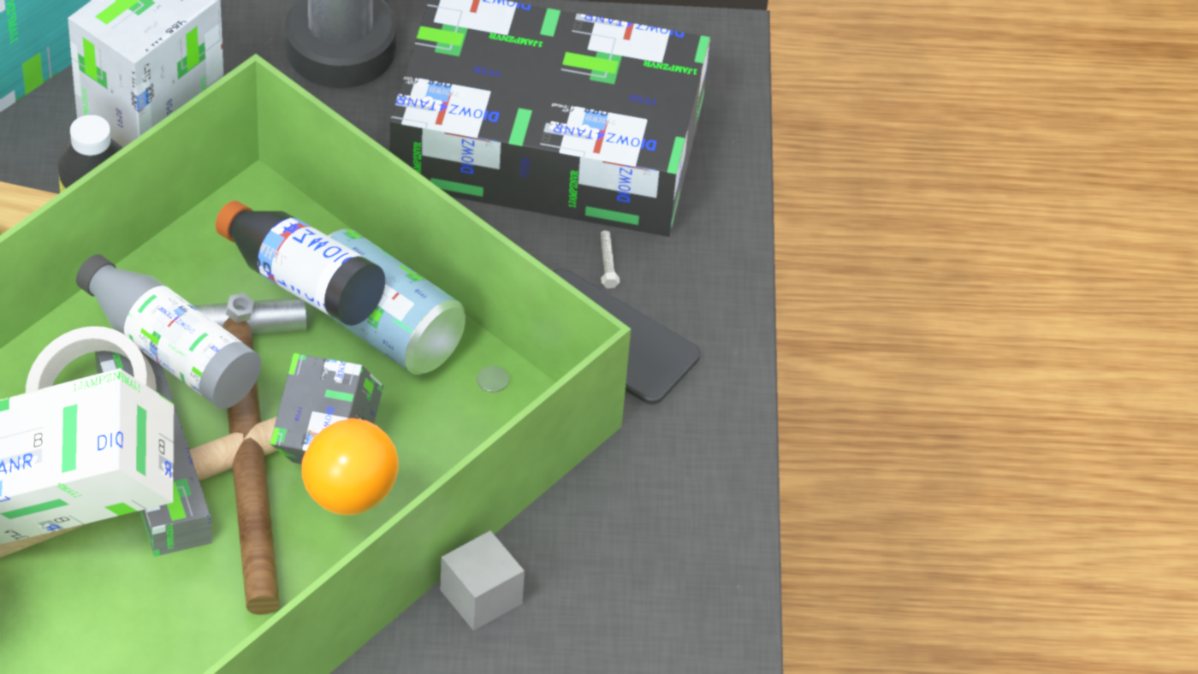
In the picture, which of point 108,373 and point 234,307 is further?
point 234,307

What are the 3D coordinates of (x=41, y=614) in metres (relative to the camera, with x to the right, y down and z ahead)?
(-0.409, 0.204, 2.580)

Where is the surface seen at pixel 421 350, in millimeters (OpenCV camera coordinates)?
(-136, 10, 2692)

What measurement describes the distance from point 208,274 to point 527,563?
0.373 m

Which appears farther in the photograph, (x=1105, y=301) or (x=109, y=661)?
(x=1105, y=301)

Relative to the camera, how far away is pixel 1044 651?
3.350 m

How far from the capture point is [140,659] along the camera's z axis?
2.559m

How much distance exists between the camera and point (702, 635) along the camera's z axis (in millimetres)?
2603

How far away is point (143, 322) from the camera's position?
8.642 ft

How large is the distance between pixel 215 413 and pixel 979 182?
1.256 meters

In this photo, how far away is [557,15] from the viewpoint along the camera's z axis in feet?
9.475

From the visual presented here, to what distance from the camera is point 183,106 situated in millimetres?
2746

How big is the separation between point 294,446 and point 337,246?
6.54 inches

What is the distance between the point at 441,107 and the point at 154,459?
451mm

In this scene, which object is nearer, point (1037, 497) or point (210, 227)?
point (210, 227)

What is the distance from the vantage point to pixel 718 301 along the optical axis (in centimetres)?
280.7

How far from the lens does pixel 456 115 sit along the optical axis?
9.225ft

